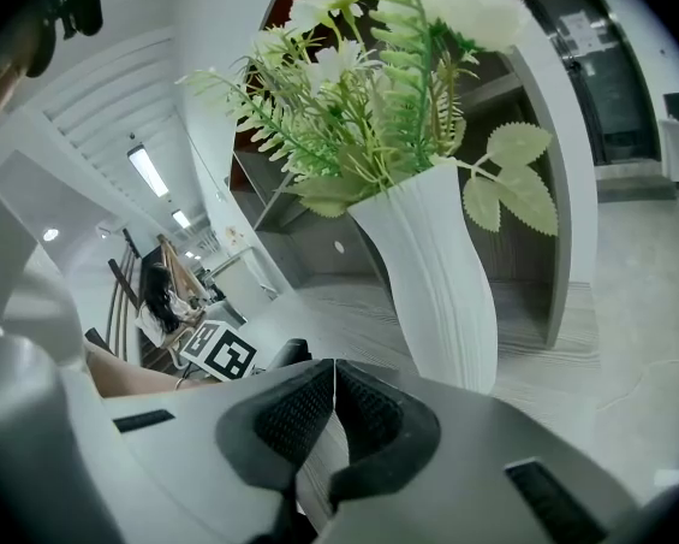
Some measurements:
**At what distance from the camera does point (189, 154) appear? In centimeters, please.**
166.6 cm from the camera.

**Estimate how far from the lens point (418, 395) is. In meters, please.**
Maybe 0.068 m.

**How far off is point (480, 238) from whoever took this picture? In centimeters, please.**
About 27.1 cm.

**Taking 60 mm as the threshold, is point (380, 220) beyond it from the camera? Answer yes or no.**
yes

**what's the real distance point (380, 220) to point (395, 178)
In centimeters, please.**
It's about 2.6 cm.

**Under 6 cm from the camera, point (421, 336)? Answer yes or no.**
no

